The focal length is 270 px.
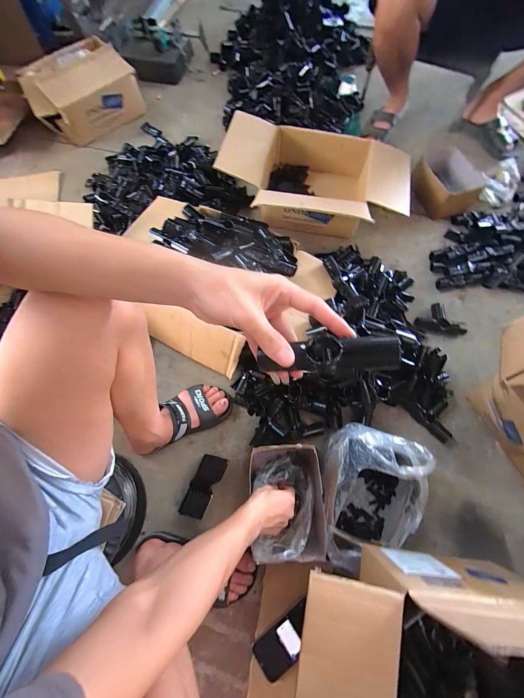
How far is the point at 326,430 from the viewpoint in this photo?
671 millimetres

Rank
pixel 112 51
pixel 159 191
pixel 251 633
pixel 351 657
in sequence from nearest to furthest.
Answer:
pixel 351 657 < pixel 251 633 < pixel 159 191 < pixel 112 51

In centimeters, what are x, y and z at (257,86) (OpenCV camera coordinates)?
(-1.6, -99.7, 101.8)

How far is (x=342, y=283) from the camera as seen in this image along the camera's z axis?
26.46 inches

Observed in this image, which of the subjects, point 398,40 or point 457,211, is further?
point 457,211

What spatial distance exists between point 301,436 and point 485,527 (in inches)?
18.43

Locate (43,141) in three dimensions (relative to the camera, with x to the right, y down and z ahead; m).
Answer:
(-0.835, -0.793, 1.022)

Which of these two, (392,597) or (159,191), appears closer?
(392,597)

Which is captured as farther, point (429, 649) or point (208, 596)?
point (429, 649)

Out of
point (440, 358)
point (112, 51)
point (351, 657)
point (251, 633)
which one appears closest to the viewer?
point (351, 657)

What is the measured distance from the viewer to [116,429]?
0.68 m

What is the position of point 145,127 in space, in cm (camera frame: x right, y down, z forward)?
(-44.2, -84.6, 102.1)

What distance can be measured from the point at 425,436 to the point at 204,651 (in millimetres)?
668

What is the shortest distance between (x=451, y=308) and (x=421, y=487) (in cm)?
55.0

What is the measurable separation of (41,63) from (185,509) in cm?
165.6

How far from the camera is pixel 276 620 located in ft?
1.77

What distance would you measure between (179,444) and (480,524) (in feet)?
2.40

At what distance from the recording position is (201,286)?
24.4cm

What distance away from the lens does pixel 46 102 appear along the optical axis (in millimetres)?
913

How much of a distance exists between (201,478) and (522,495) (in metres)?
0.76

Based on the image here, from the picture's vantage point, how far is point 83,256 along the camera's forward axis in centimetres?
25.8

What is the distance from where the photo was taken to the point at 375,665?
0.37 meters

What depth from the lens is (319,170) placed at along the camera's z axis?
974mm
